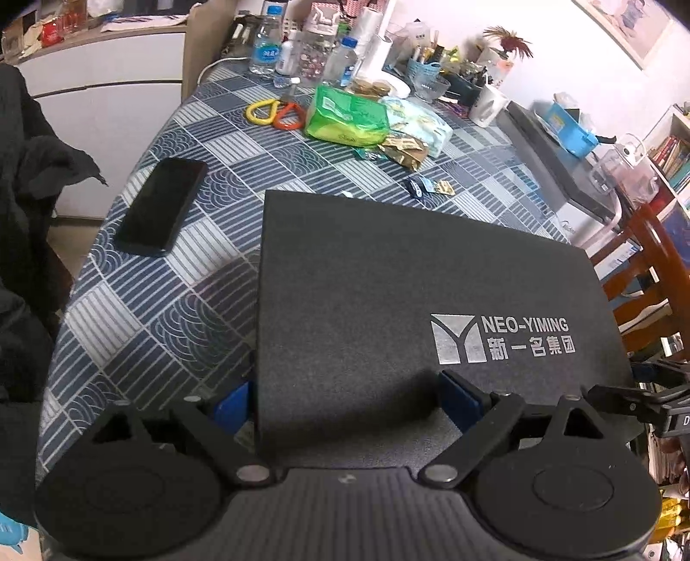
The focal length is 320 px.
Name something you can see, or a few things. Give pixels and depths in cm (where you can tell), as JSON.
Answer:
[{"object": "green pack", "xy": [345, 115], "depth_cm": 46.2}, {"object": "checked tablecloth", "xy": [181, 302], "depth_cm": 29.2}, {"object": "wooden chair", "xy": [647, 259]}, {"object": "large black lid", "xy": [414, 285], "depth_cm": 17.4}, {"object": "black phone", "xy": [162, 207], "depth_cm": 32.3}]

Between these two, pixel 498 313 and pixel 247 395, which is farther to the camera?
pixel 498 313

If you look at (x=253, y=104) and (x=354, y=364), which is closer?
(x=354, y=364)

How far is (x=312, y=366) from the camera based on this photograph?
139mm

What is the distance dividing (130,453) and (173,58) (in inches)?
33.04

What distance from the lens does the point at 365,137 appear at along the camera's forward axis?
47.1 cm

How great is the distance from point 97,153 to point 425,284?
1.069 m

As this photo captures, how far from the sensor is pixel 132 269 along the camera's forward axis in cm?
28.9

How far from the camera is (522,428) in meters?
0.087

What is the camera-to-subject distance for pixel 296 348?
0.141 m

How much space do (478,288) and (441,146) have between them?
0.465 m

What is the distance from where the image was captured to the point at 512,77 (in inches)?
34.11

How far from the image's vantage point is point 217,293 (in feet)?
1.018

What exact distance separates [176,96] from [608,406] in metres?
0.963

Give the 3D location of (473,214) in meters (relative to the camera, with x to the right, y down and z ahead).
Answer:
(0.221, -0.153, 0.514)

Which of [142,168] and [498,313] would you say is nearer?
[498,313]

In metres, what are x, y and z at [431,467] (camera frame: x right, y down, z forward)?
(0.018, 0.035, 0.061)

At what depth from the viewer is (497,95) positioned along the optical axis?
67.1 cm
